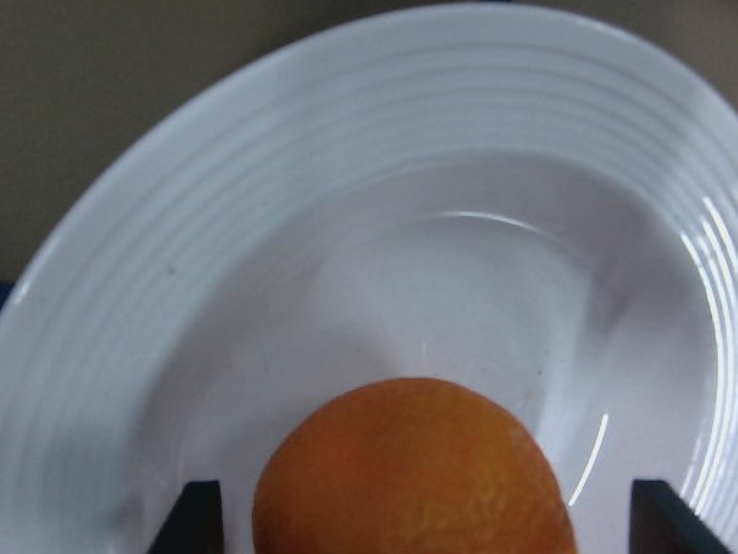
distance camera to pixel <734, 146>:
189 mm
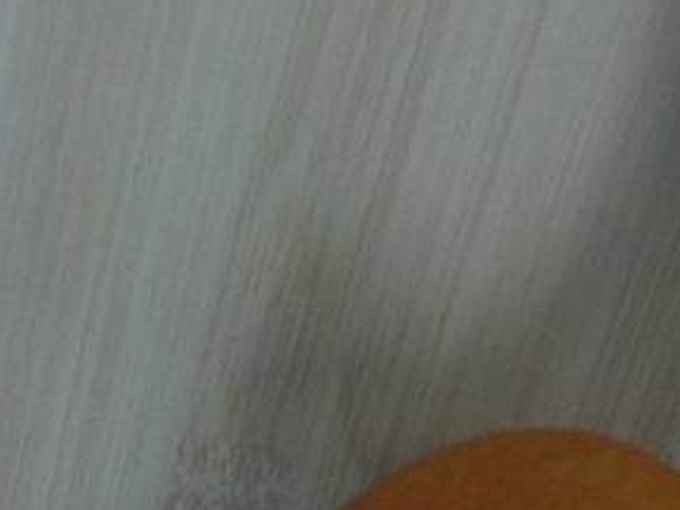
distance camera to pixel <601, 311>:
160 mm
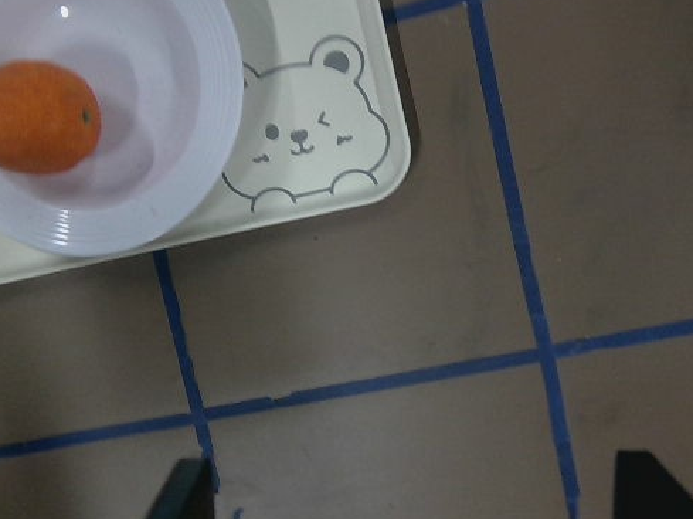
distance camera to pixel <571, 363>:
427 mm
